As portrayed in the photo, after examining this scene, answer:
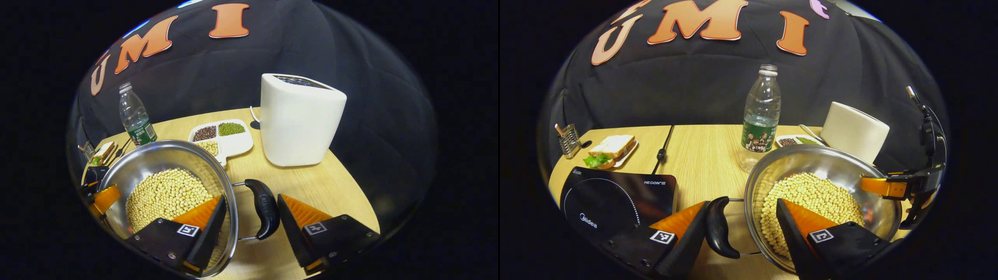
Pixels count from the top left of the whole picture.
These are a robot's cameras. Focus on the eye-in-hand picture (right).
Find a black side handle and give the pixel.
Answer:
[720,227]

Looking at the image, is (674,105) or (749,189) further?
(674,105)

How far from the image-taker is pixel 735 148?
35.7 cm

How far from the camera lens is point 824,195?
206 mm

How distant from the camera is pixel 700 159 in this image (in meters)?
0.29

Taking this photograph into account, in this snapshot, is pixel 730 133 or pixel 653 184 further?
pixel 730 133

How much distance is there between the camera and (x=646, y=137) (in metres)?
0.34

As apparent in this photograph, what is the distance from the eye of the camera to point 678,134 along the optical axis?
0.39m

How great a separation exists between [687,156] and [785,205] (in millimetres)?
251

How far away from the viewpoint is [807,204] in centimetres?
19.2

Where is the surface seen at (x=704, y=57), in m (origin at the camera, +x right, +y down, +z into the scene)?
(-0.147, -0.324, 0.372)

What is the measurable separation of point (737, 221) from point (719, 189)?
0.250 feet

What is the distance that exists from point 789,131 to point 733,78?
11.89 inches

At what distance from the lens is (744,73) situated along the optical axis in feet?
1.47

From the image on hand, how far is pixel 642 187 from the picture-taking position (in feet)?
0.44

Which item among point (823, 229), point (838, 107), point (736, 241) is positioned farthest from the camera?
point (838, 107)

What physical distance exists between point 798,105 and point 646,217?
67.1 centimetres

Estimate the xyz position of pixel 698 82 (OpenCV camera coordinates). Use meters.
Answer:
(-0.177, -0.236, 0.423)
